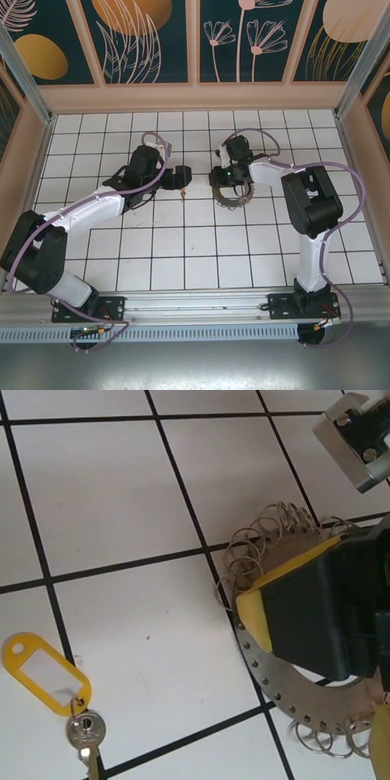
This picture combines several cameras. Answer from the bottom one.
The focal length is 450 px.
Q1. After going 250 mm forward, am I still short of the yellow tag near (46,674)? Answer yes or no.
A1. No.

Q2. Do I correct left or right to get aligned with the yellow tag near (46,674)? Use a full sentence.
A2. For alignment with the yellow tag near (46,674), the direction of travel is left.

